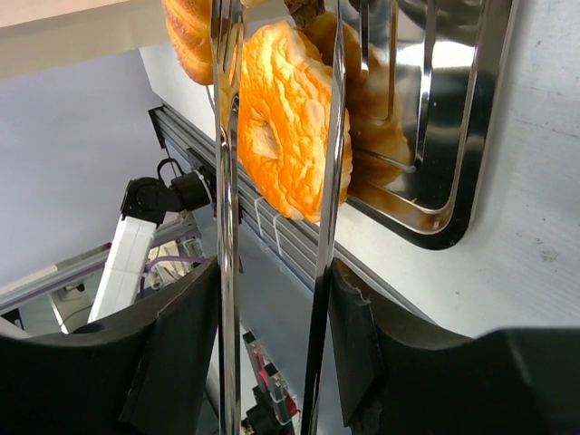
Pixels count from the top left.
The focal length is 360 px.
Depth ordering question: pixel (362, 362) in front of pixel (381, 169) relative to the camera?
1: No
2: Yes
2

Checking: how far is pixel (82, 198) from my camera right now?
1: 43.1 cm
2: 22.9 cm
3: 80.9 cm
3

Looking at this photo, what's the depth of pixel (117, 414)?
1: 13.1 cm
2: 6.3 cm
2

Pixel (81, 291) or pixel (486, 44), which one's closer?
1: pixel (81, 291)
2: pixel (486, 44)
2

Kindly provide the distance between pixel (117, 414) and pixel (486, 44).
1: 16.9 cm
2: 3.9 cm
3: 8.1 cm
1

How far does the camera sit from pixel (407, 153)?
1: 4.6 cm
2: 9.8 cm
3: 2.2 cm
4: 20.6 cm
4

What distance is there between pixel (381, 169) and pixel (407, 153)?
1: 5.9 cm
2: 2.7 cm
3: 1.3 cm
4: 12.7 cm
2

